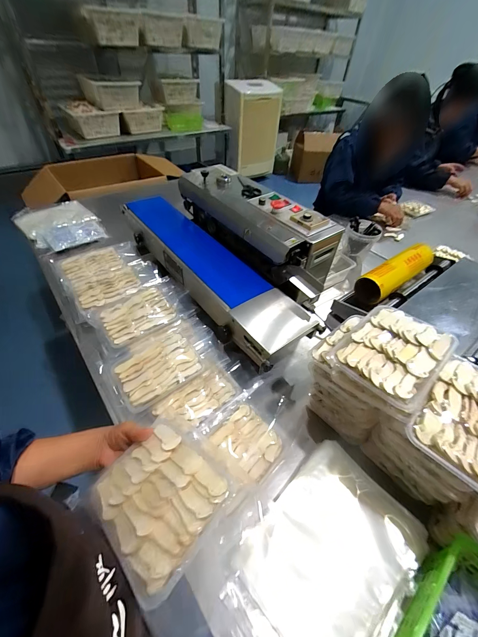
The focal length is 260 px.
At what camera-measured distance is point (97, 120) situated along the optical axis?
1958 mm

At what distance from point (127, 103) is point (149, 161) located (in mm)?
934

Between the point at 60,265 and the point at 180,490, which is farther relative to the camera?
the point at 60,265

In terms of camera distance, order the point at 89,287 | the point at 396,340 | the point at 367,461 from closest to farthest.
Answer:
the point at 396,340 < the point at 367,461 < the point at 89,287

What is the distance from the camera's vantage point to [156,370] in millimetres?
573

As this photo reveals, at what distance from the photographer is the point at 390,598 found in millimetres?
375

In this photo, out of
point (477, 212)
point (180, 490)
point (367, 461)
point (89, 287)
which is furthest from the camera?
point (477, 212)

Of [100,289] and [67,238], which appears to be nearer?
[100,289]

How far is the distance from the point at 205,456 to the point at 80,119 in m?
2.691

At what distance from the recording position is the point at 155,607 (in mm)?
245

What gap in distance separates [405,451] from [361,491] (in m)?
0.113

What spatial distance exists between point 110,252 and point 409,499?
980mm

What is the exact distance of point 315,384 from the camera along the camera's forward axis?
1.847 feet

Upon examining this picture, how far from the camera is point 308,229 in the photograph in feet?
2.098

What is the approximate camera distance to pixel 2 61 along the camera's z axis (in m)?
1.692

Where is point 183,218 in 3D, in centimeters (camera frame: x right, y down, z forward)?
(-19.2, -34.9, 90.5)

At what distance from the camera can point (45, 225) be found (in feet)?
3.279

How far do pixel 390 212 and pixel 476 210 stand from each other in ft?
2.218

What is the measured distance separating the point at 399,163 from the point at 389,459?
1394 millimetres

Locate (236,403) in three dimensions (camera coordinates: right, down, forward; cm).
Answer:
(-0.6, 18.5, 56.5)

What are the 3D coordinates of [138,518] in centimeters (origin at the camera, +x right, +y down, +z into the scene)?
(-11.6, 23.0, 29.9)

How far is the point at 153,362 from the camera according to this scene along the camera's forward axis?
0.584m

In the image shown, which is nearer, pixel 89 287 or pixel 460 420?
pixel 460 420
